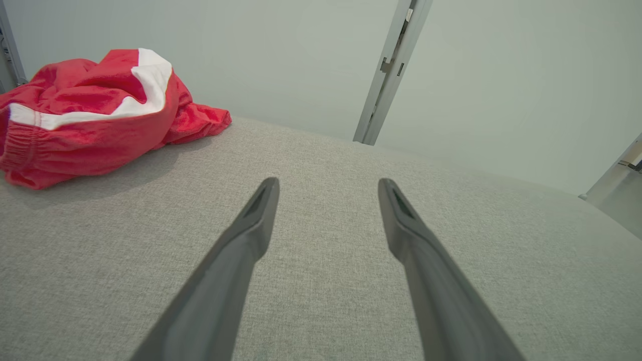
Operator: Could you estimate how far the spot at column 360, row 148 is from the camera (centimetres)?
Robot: Approx. 44.7 cm
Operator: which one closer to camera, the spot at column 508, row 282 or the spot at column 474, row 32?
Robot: The spot at column 508, row 282
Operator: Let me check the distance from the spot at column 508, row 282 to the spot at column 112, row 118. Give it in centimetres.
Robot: Approx. 41.6 cm
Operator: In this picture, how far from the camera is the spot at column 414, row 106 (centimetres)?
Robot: Approx. 73.6 cm
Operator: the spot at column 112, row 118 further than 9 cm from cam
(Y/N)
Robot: Y
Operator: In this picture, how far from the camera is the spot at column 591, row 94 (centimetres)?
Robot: Approx. 72.3 cm
